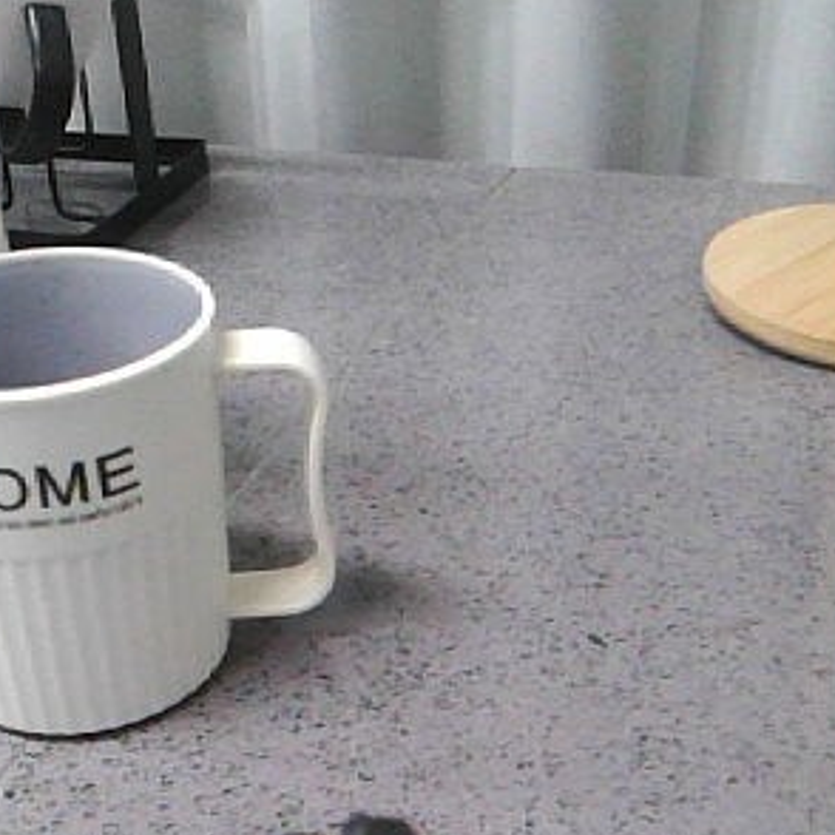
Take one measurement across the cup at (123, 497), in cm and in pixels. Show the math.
Real size ≈ 11.5 cm
Edges: (48, 247), (183, 693)
Size in pixels = sqrt((183 - 48)^2 + (693 - 247)^2) = 466 px
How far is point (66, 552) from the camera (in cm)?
30.9
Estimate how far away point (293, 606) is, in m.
0.364
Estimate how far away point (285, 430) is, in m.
0.470
